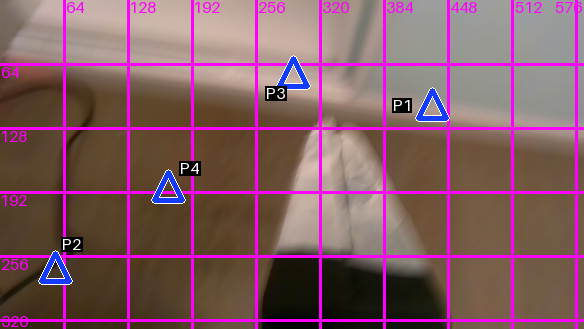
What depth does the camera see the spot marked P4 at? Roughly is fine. 752 millimetres
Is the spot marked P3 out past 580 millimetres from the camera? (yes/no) yes
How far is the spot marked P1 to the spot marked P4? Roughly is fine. 612 millimetres
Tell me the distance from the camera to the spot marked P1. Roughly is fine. 764 millimetres
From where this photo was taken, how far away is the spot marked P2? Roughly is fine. 677 millimetres
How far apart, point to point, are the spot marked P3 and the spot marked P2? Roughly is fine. 631 millimetres
